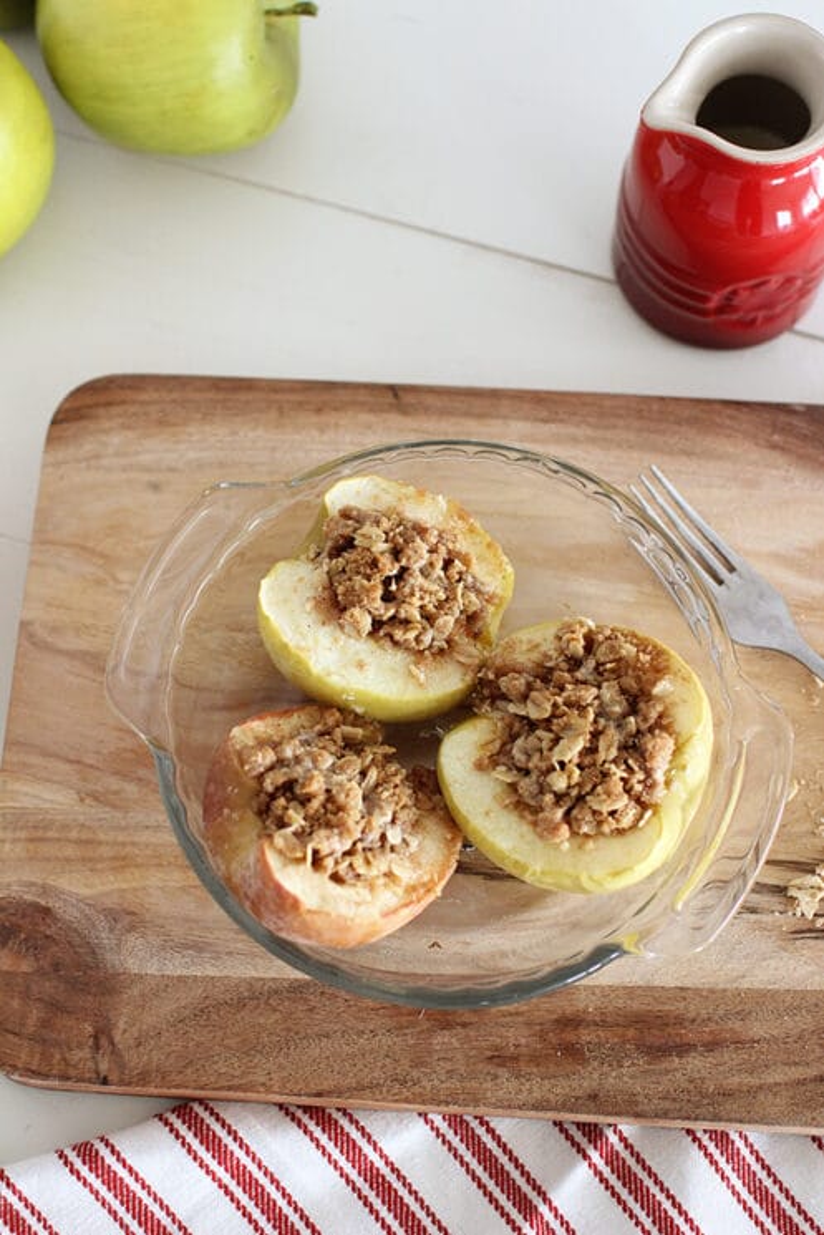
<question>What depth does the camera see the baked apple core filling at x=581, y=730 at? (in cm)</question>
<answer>66.2</answer>
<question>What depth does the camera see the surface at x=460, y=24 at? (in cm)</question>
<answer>83.0</answer>
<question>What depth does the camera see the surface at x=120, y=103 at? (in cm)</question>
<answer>76.5</answer>
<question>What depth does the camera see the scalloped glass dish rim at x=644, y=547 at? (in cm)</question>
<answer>73.2</answer>
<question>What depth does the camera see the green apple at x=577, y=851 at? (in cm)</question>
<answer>65.7</answer>
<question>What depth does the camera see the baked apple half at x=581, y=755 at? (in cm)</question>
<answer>66.1</answer>
